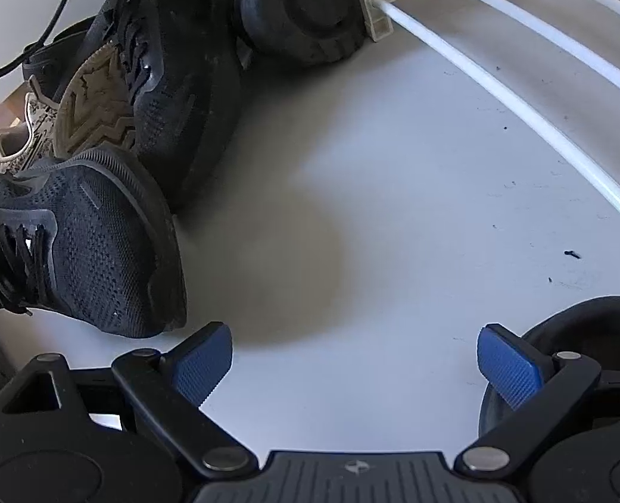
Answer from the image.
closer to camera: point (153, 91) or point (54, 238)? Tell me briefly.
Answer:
Closer: point (54, 238)
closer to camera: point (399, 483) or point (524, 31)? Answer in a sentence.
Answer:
That's point (399, 483).
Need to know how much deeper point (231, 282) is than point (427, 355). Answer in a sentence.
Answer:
Point (231, 282) is farther by 7.5 centimetres.
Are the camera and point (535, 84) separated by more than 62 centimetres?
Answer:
no
